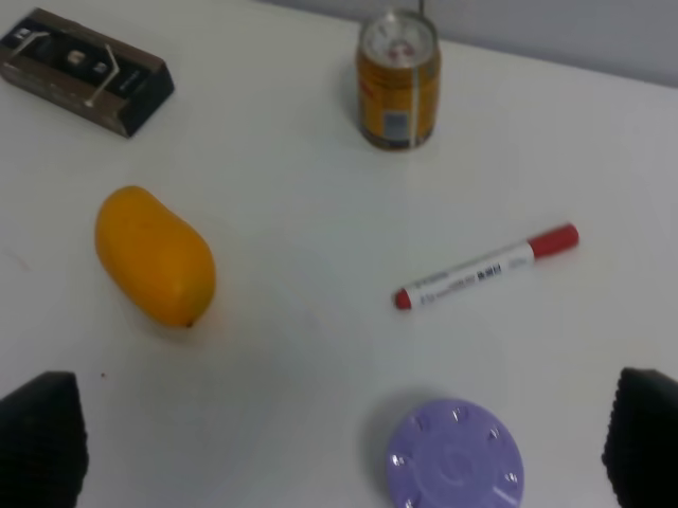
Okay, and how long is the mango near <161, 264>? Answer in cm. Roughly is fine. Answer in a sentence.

The longest measurement of the mango near <161, 264> is around 11 cm.

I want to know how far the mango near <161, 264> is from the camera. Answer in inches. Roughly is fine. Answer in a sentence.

From the viewpoint of this photo, the mango near <161, 264> is 16 in away.

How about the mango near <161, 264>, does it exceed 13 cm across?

No.

